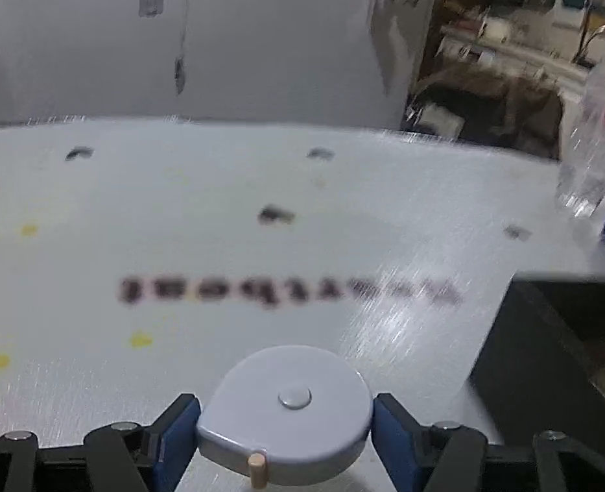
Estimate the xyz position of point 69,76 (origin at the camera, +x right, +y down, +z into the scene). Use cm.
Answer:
(-54.4, -41.2, 100.4)

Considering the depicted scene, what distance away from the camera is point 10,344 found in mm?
211

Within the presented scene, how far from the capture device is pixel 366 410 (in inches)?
5.01

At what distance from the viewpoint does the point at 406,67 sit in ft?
3.82

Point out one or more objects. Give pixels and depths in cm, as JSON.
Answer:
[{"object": "round tape measure", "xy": [288, 422], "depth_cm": 12.4}, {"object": "table", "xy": [41, 286], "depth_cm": 25.6}]

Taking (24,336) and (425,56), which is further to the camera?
(425,56)

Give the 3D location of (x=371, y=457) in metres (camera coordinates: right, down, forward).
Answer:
(0.030, 0.089, 0.191)

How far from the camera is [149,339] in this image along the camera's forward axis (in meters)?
0.23

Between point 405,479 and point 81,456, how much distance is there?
71 mm

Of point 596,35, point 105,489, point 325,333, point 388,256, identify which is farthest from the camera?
point 596,35

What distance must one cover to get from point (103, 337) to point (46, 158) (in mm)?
284

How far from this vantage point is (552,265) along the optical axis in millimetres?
386

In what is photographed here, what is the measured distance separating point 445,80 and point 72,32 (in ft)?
2.95

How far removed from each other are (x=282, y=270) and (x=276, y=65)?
909 mm

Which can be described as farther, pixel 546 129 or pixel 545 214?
pixel 546 129

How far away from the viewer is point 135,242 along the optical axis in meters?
0.31

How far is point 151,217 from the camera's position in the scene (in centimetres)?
34.9

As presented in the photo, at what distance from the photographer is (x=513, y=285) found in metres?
0.21
